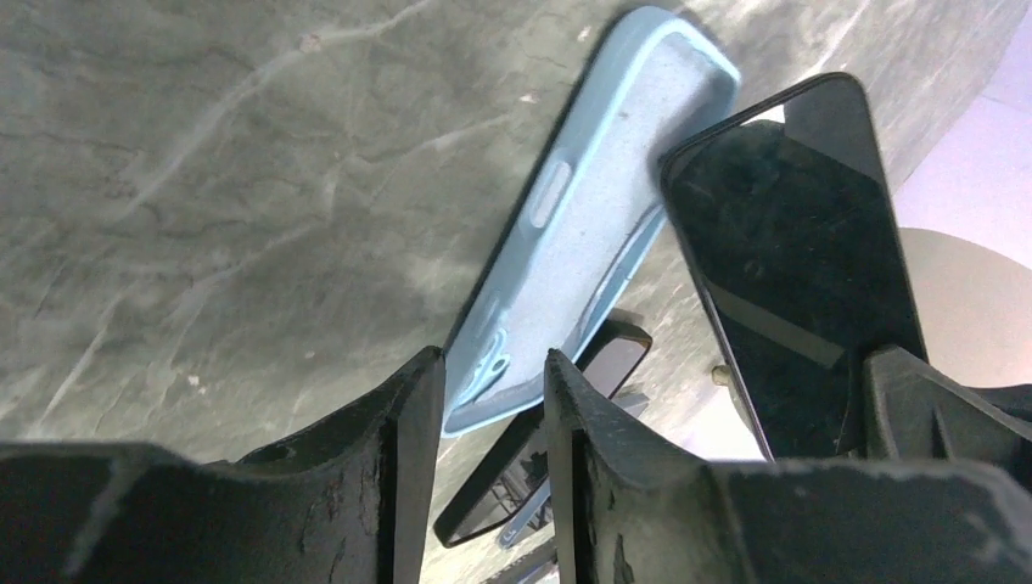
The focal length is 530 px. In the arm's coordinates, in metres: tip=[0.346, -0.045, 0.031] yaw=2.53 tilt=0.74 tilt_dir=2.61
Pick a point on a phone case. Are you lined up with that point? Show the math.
Phone case: pixel (585, 232)
Going straight down, the gripper lands at: (443, 310)
Gap right in the image ≈ 0.058 m
Gap up in the image ≈ 0.001 m
Image right, in the arm's axes = (cos(yaw), sin(yaw)) = (cos(2.53), sin(2.53)) = (-0.819, 0.574)
Image up, in the arm's axes = (-sin(yaw), cos(yaw)) = (-0.574, -0.819)
Move = gap right × image right + gap up × image up = 0.058 × (-0.819, 0.574) + 0.001 × (-0.574, -0.819) = (-0.048, 0.032) m
New position = tip + move = (0.346, -0.045) + (-0.048, 0.032) = (0.298, -0.013) m
Distance to move = √((-0.048)² + 0.032²) = 0.058 m
Lined up (within 0.02 m)? 0.058 ≥ 0.02, so no
